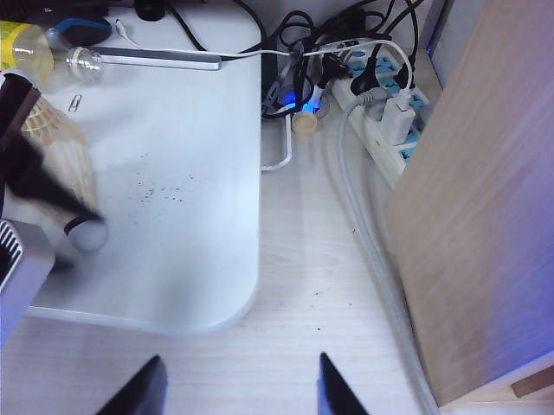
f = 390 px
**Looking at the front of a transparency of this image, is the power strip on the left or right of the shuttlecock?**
right

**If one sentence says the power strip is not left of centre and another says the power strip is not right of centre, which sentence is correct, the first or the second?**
the first

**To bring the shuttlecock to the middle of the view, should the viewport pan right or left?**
left

